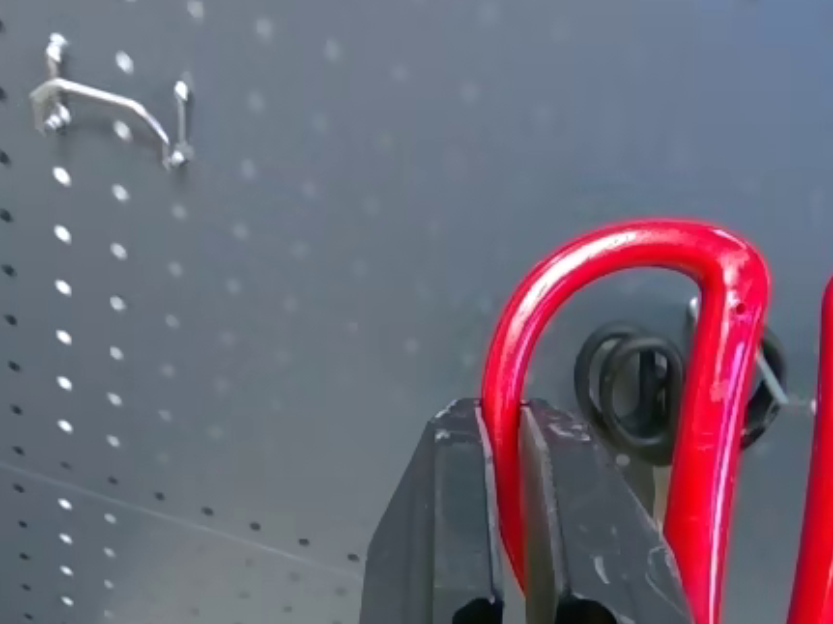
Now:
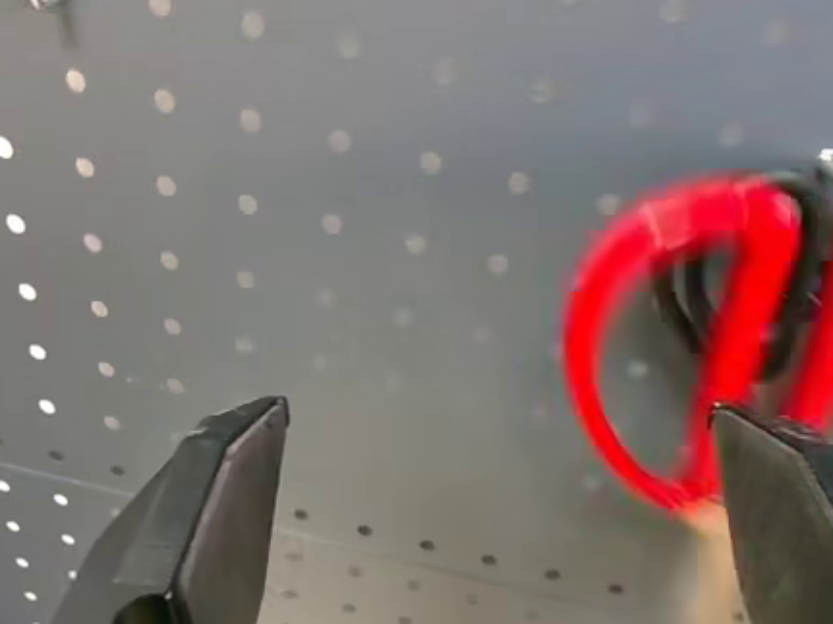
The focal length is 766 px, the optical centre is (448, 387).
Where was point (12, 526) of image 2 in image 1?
[64, 538]
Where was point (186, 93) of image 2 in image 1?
[256, 226]
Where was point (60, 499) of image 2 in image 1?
[110, 517]
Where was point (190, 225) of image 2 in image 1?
[246, 315]
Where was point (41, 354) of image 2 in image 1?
[117, 401]
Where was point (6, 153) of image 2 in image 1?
[121, 255]
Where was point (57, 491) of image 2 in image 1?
[107, 511]
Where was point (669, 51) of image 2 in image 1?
[586, 230]
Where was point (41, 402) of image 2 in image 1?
[109, 437]
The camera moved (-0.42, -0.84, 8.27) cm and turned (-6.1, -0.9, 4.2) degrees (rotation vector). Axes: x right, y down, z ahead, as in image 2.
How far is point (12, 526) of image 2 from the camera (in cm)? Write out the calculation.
Same point in image 1: (64, 538)
Lens distortion: small
Corrected for the turn = (64, 538) rotated by (6.1, 0.9, -4.2) degrees = (94, 480)
Parallax in x = 94 − 12 = 82 px
Pixels from centre = 94 − 448 = -354 px
Depth = (focal length × move right − pixels from centre × move ahead) ÷ parallax = (766 × (-0.42) − (-354) × 8.27) ÷ 82 = (-321.72 − (-2927.58)) ÷ 82 = 2605.86 ÷ 82 = 31.8 cm
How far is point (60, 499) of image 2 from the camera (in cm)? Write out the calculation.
Same point in image 1: (110, 517)
Lens distortion: small
Corrected for the turn = (110, 517) rotated by (6.1, 0.9, -4.2) degrees = (136, 457)
Parallax in x = 136 − 60 = 76 px
Pixels from centre = 136 − 448 = -312 px
Depth = (focal length × move right − pixels from centre × move ahead) ÷ parallax = (766 × (-0.42) − (-312) × 8.27) ÷ 76 = (-321.72 − (-2580.24)) ÷ 76 = 2258.52 ÷ 76 = 29.7 cm
